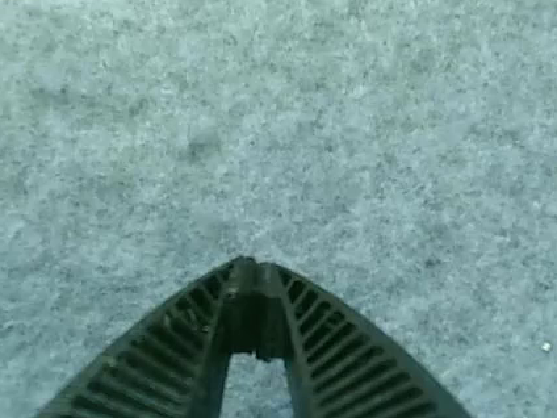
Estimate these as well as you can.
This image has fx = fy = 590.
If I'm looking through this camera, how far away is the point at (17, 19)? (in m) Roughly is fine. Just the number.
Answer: 0.16
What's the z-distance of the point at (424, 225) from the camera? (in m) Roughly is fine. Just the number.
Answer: 0.15
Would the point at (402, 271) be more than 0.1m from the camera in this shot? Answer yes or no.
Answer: Yes
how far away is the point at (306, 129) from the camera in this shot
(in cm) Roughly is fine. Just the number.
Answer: 15
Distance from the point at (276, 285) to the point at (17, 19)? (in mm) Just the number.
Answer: 102
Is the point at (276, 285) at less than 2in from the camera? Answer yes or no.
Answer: No
